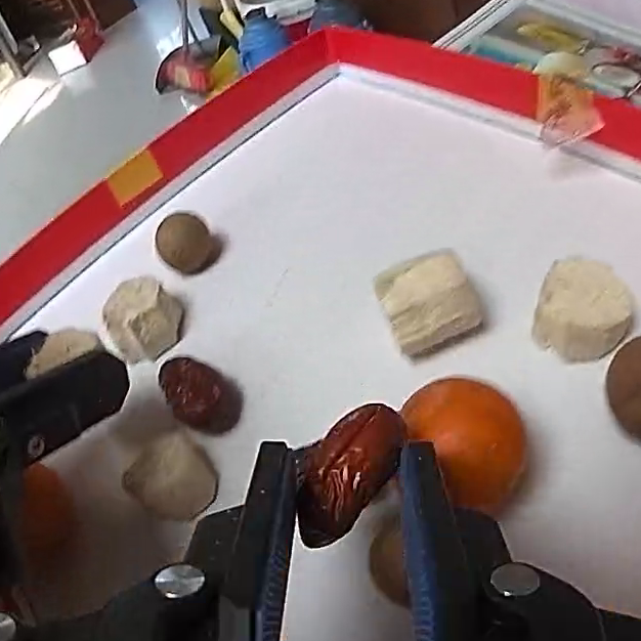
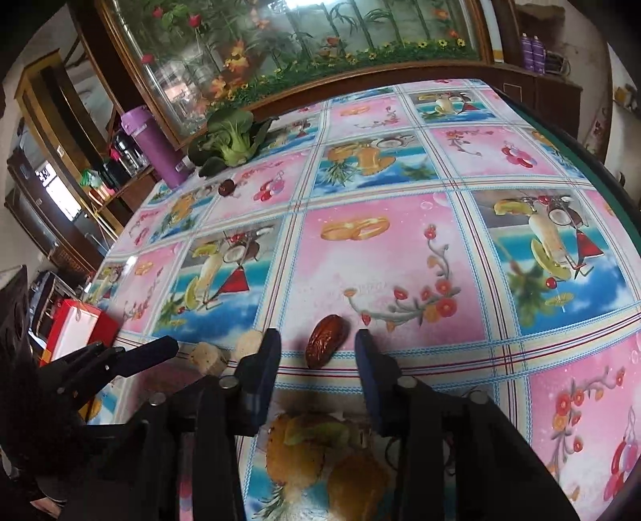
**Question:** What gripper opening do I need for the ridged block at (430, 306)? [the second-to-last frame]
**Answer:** 2.6 centimetres

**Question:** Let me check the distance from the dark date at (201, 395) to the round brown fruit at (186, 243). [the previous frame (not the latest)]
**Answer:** 7.2 centimetres

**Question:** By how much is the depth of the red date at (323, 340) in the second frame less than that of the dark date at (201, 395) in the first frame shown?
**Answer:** 5.5 centimetres

